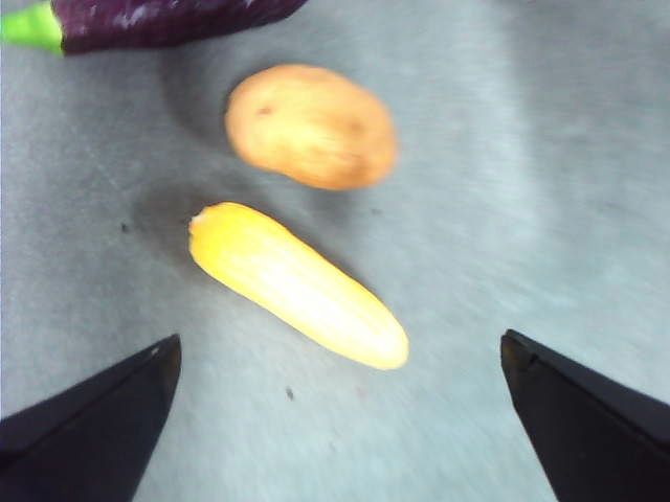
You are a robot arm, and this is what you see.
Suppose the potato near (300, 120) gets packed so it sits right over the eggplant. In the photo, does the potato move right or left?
left
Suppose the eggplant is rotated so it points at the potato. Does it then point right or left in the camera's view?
right
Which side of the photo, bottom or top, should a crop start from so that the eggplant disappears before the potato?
top
